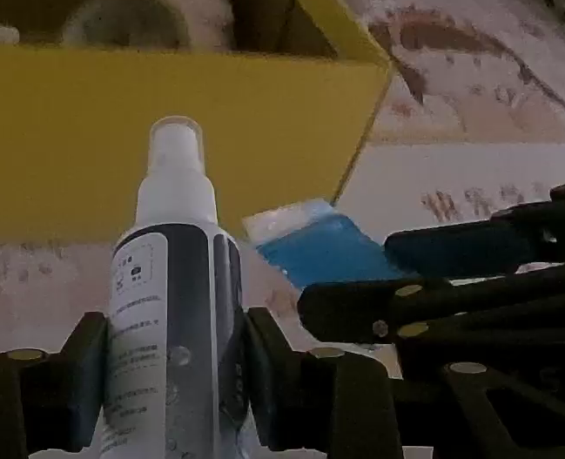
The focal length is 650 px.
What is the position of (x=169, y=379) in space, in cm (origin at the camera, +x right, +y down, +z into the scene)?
(-2.2, 3.0, 12.5)

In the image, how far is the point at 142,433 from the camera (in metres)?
0.119

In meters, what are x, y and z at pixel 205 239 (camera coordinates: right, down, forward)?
(-0.018, 0.002, 0.148)

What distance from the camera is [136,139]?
28.1cm

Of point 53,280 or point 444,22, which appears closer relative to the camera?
point 53,280

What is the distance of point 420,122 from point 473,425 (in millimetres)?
443

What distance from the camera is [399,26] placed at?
624mm

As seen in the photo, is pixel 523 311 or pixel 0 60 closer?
pixel 523 311

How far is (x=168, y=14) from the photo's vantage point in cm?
34.7

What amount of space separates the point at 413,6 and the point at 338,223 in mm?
514

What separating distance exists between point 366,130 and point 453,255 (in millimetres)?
121

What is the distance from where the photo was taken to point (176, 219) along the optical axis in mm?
153

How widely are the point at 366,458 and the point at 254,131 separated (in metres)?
0.237

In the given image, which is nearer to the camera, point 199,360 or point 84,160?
point 199,360

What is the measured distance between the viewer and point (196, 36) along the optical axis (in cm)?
39.3

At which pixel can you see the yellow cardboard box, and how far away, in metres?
(93,143), 0.274 metres

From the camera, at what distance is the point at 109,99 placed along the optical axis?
10.24 inches

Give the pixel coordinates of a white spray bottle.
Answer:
[176, 291]

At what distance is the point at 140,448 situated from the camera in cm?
11.8
